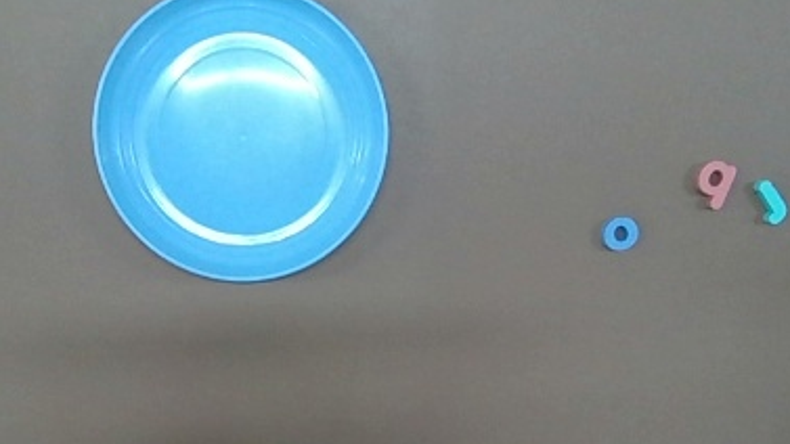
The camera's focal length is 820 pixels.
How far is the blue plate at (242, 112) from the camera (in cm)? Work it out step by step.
True size ≈ 19.7 cm
Edge pixels: (93, 130), (386, 130)
Apparent size = 386 - 93 = 293 px
Distance from the camera = focal length × true size / apparent size = 820 × 19.7 / 293 = 55.1 cm
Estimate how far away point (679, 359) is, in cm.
61.4
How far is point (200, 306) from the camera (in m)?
0.59
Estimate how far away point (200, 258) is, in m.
0.57
